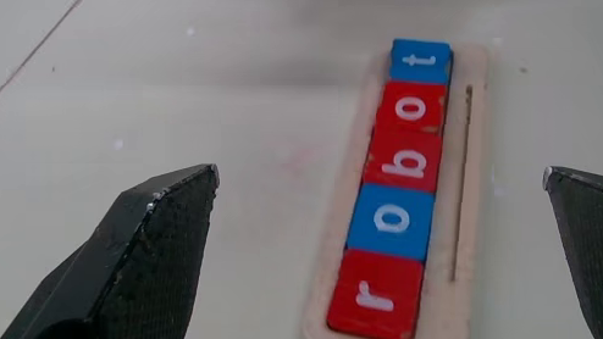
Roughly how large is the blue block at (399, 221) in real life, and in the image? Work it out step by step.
True size ~ 3.1 cm
Opposite edges: (353, 214), (430, 227)
Size in pixels = sqrt((430 - 353)**2 + (227 - 214)**2) = 78 px
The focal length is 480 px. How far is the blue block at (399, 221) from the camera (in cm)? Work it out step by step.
Depth = focal length * true size / size in pixels = 480 * 3.1 / 78 = 19.1 cm
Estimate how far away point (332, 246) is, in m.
0.191
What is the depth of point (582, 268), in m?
0.087
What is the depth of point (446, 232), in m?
0.190
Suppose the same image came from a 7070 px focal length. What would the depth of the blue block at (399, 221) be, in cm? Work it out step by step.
Depth = focal length * true size / size in pixels = 7070 * 3.1 / 78 = 281.0 cm
